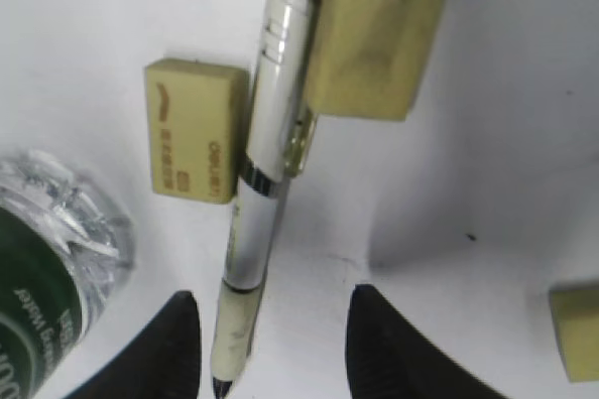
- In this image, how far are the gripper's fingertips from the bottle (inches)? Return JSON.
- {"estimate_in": 2.4}
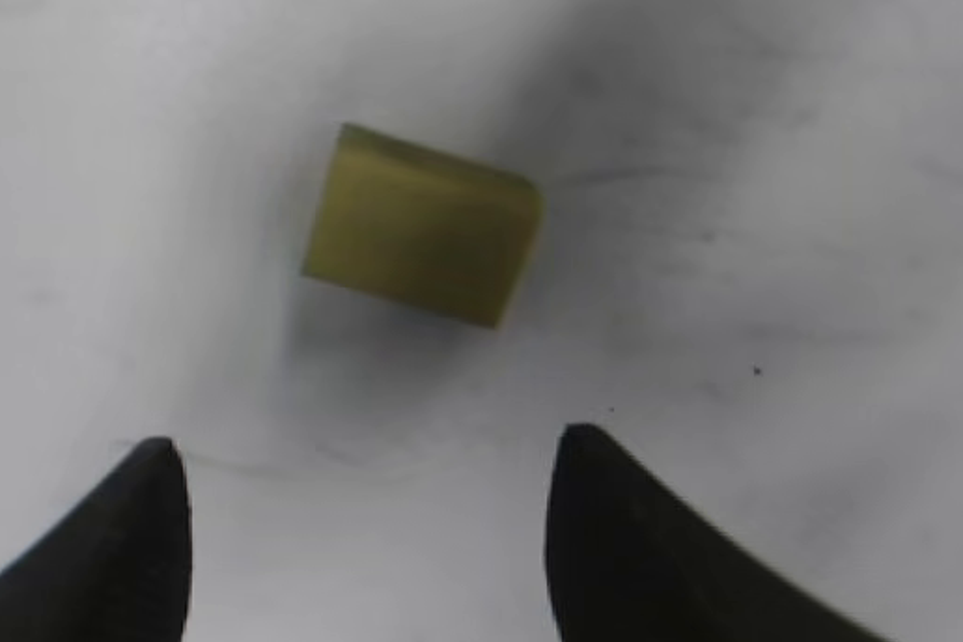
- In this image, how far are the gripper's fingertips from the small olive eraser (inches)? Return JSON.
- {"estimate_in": 1.5}
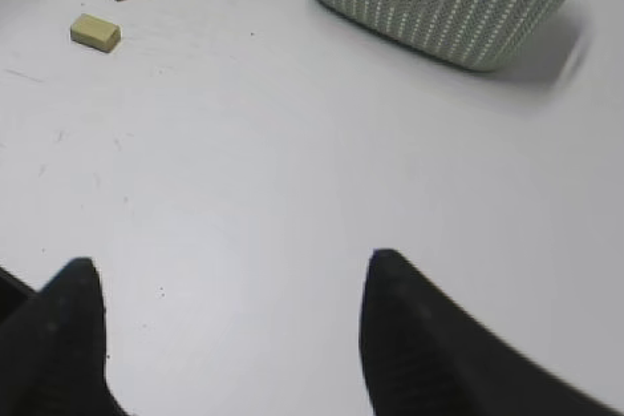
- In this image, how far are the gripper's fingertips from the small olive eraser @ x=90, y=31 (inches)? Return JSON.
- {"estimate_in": 16.2}
